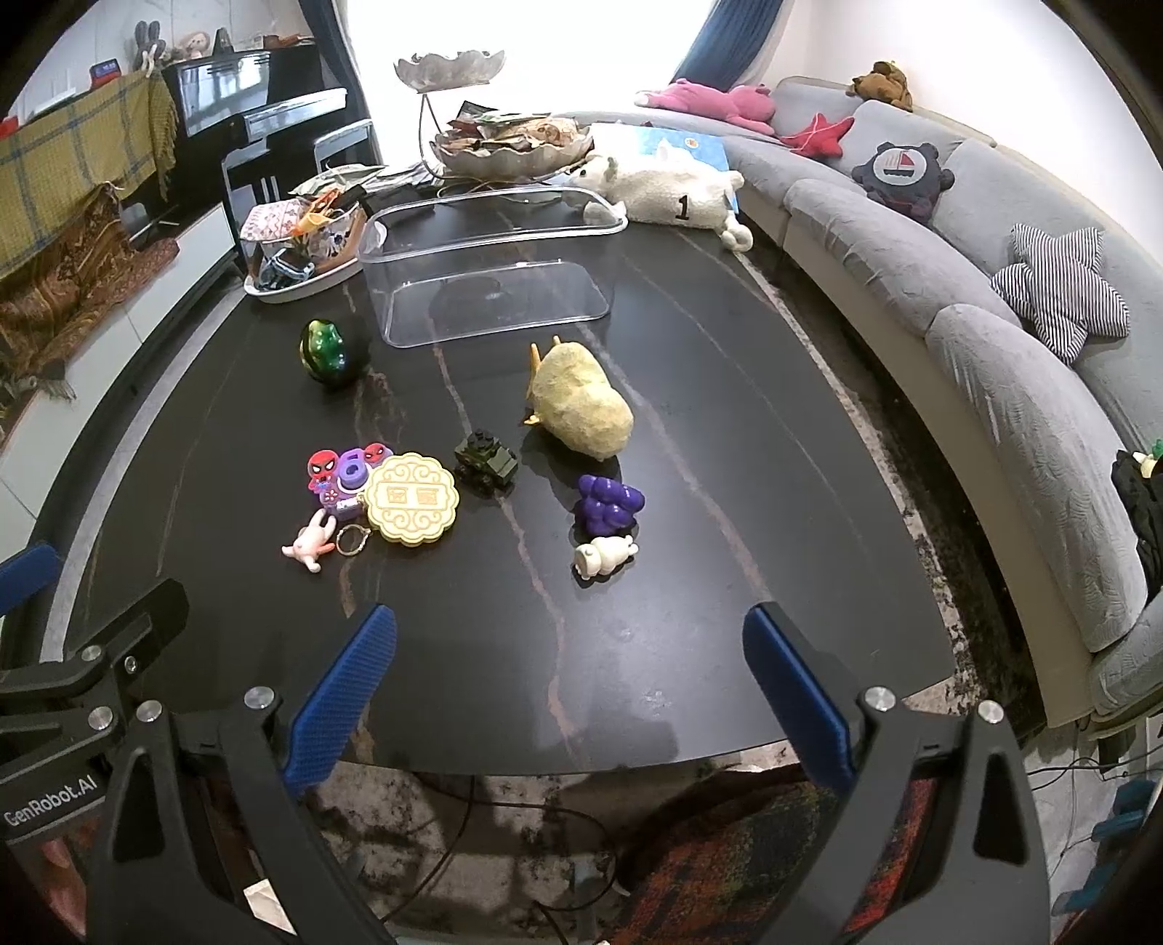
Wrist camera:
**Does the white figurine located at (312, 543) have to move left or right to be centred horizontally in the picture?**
Right.

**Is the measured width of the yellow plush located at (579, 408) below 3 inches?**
Yes.

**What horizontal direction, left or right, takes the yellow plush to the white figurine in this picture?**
Left.

